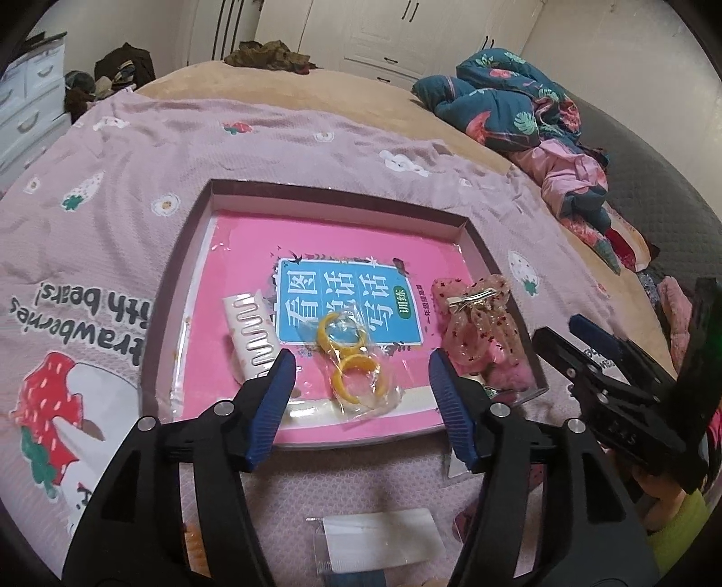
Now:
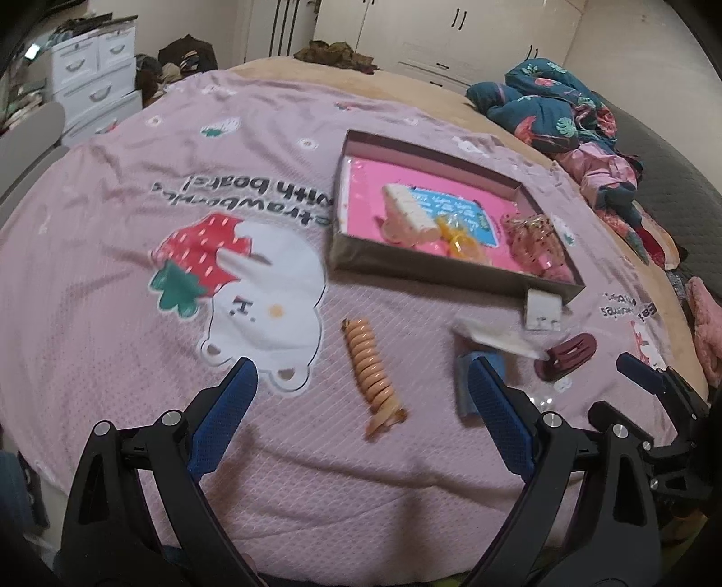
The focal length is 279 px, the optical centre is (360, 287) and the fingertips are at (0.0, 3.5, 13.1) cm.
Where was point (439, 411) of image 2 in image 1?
out of view
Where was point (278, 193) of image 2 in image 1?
[110, 312]
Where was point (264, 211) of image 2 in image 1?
[95, 346]
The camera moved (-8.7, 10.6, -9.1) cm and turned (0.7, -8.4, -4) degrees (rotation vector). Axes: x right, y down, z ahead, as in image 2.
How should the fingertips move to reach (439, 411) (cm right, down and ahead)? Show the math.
Same point in image 1: out of view, so can't triangulate
Depth: about 16.7 cm
Right of the camera: about 5.3 cm
Down from the camera: about 8.2 cm
Offset = (right, down, depth) - fingertips = (5.3, 8.2, 16.7) - (0.0, 3.5, 13.1) = (5.3, 4.7, 3.6) cm
Would the fingertips close on that exact spot? no
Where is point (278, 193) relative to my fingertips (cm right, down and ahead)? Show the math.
Same point in image 1: (110, 312)
Lens distortion: too large to triangulate
Depth: about 26.8 cm
Right of the camera: about -8.5 cm
Down from the camera: about -9.8 cm
Offset = (right, down, depth) - fingertips = (-8.5, -9.8, 26.8) - (0.0, 3.5, 13.1) = (-8.5, -13.3, 13.7) cm
Would the fingertips close on that exact spot? no
